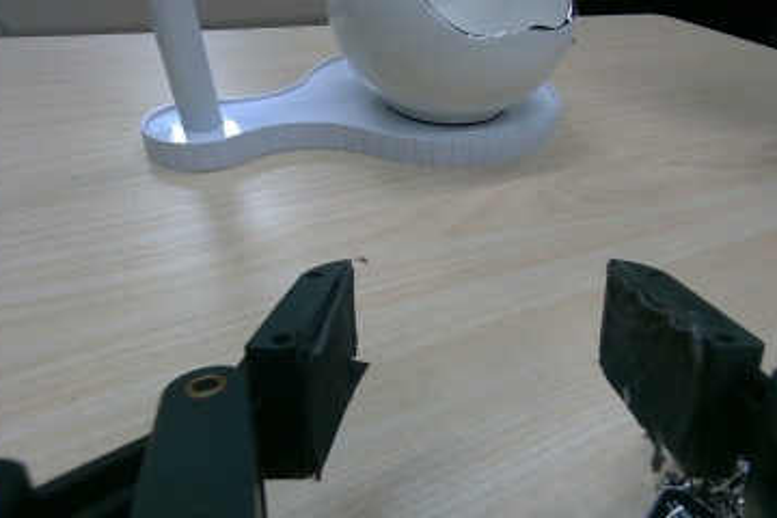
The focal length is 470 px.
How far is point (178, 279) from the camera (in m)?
0.176
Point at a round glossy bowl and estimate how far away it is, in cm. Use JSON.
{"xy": [454, 59], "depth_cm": 22.2}
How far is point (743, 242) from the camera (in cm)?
22.7
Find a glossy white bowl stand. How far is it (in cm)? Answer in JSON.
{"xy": [208, 132], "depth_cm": 23.9}
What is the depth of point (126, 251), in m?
0.185
